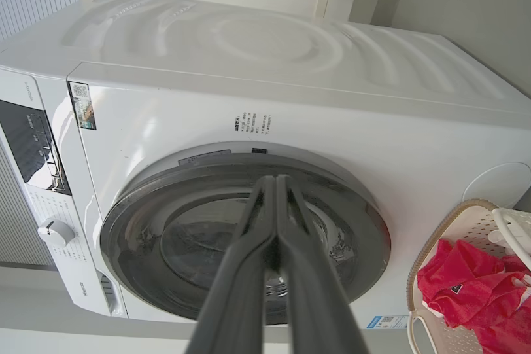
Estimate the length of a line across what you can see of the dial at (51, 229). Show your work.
Physical size ≈ 5.2 cm
Edges: (44, 221), (66, 244)
Size in pixels = √((66 − 44)² + (244 − 221)²) = 32 px
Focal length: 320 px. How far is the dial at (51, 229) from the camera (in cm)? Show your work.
Distance = focal length × physical size / size in pixels = 320 × 5.2 / 32 = 52.0 cm
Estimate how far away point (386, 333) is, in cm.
74.3
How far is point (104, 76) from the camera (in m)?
0.397
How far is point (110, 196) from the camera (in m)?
0.483
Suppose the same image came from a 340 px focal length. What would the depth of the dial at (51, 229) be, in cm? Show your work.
Distance = focal length × physical size / size in pixels = 340 × 5.2 / 32 = 55.2 cm
